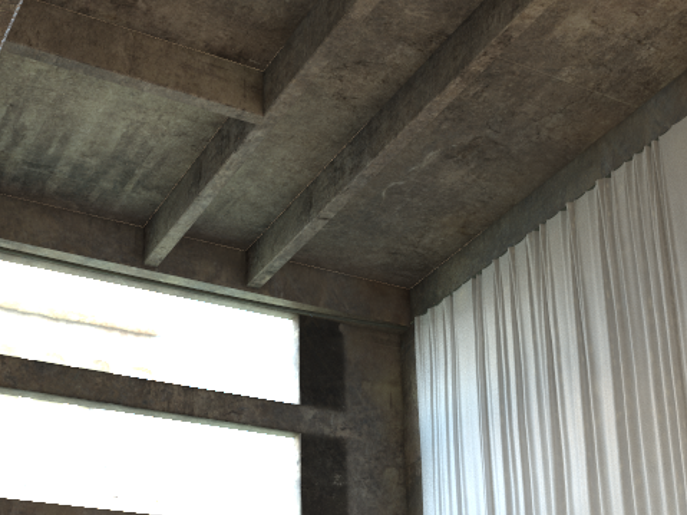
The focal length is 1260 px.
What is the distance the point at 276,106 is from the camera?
13593mm

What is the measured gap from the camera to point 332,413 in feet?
57.2

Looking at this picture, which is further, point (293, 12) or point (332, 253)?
point (332, 253)

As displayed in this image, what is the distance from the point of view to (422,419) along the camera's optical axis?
56.3ft

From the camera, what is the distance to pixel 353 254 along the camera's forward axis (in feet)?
57.8

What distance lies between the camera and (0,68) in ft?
45.8

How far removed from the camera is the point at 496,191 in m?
16.2

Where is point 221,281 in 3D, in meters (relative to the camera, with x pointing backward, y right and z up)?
(-17.11, -1.61, -0.34)

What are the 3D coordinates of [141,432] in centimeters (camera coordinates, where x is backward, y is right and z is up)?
(-4306, -685, -592)

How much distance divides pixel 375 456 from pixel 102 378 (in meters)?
3.91

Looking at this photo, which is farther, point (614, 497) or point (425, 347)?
point (425, 347)

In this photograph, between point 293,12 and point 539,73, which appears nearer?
point 293,12

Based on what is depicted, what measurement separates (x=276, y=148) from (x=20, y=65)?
297 centimetres

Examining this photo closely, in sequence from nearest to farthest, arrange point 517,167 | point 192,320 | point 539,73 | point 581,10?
point 581,10 < point 539,73 < point 517,167 < point 192,320

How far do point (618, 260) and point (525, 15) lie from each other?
3148 mm

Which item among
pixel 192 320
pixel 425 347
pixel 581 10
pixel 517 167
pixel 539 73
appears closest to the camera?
pixel 581 10

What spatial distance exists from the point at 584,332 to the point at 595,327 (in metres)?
0.23

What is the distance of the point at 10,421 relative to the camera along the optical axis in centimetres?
4261

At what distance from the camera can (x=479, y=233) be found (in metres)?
17.1

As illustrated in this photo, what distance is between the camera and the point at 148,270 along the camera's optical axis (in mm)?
16673

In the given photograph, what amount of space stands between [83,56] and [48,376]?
4481 millimetres

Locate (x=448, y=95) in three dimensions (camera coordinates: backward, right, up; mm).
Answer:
(-13417, 1092, 1646)

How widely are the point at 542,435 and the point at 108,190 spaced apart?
20.0 feet
